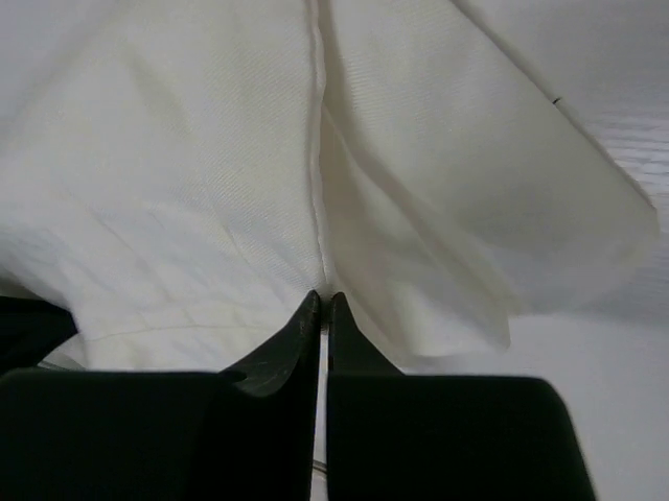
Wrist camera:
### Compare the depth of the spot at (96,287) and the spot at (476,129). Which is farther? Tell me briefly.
The spot at (96,287) is further away.

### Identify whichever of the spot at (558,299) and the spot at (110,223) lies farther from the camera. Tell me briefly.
My answer is the spot at (110,223).

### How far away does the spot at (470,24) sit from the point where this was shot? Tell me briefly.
Roughly 111 mm.

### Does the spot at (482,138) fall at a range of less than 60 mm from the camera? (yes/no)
No.

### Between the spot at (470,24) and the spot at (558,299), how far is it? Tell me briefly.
106 mm or so.

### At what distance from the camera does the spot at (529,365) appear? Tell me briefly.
It's about 191 mm away.

